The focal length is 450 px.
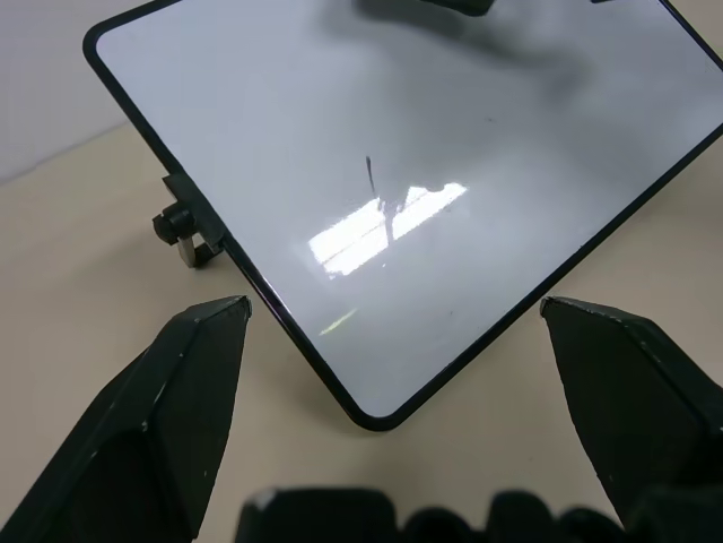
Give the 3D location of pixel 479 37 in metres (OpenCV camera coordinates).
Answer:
(0.057, -0.114, 0.213)

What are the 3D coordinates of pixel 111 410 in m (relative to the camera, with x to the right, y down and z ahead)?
(-0.034, 0.019, 0.061)

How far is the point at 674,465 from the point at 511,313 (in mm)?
116

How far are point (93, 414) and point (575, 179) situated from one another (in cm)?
20.7

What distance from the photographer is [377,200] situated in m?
0.181

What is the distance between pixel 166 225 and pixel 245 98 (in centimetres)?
6.3

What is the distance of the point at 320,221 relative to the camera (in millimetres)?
175

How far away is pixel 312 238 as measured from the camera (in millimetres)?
173

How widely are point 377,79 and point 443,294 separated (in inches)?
3.87

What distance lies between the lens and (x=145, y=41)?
0.596ft

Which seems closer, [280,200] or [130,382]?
[130,382]

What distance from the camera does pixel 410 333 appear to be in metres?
0.169

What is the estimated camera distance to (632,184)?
0.208 metres

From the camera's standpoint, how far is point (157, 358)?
0.068 meters

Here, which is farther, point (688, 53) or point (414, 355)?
point (688, 53)

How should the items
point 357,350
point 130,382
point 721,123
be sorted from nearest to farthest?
point 130,382, point 357,350, point 721,123

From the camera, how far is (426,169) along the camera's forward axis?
0.189 metres

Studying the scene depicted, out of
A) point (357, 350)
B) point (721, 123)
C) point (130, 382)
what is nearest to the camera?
point (130, 382)

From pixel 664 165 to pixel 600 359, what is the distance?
0.599 ft

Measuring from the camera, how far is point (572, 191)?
202 millimetres

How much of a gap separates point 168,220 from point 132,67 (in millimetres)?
72

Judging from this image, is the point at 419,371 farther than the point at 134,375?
Yes

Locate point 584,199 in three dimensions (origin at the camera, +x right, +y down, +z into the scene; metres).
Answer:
(0.102, -0.034, 0.202)
